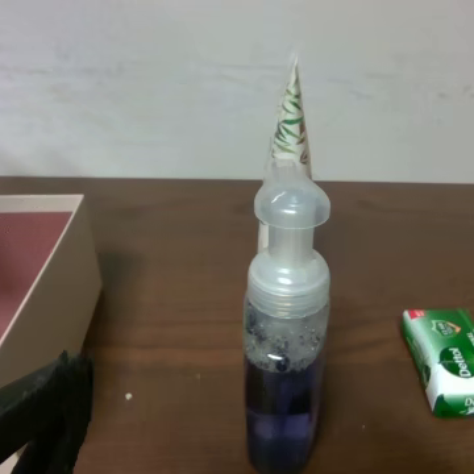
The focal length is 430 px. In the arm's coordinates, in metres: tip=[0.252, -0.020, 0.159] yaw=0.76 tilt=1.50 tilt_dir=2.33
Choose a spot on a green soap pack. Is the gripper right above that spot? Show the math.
Green soap pack: at (468, 383)
Spot straight below the gripper: below the picture
Offset right in the picture ≈ 0.111 m
Offset up in the picture ≈ 0.134 m
Picture right, in the arm's axes = (cos(yaw), sin(yaw)) = (cos(0.76), sin(0.76)) = (0.725, 0.689)
Picture up, in the arm's axes = (-sin(yaw), cos(yaw)) = (-0.689, 0.725)
Move = offset right * picture right + offset up * picture up = 0.111 * (0.725, 0.689) + 0.134 * (-0.689, 0.725) = (-0.012, 0.174) m
Goal = tip + move = (0.252, -0.020) + (-0.012, 0.174) = (0.240, 0.154) m
Length of the move = sqrt((-0.012)^2 + 0.174^2) = 0.174 m
Lined up (within 0.02 m)? 0.174 >= 0.02, so no
